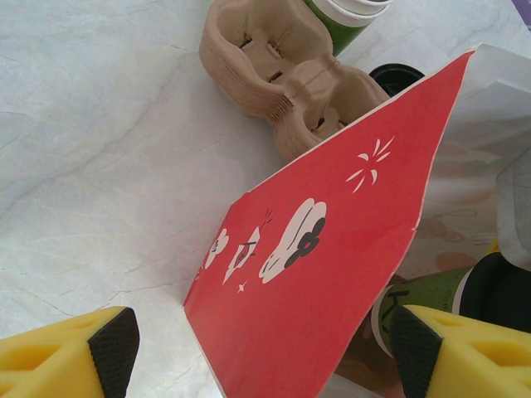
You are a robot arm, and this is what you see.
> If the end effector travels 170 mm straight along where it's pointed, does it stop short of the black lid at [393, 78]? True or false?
true
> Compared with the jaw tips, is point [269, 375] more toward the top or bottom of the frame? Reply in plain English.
Point [269, 375] is closer to the bottom edge than the jaw tips.
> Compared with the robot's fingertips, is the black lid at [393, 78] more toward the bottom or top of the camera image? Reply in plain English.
The black lid at [393, 78] is nearer the top of the camera image than the robot's fingertips.
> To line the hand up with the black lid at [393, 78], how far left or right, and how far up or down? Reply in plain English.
153 mm right and 35 mm up in the tool frame.
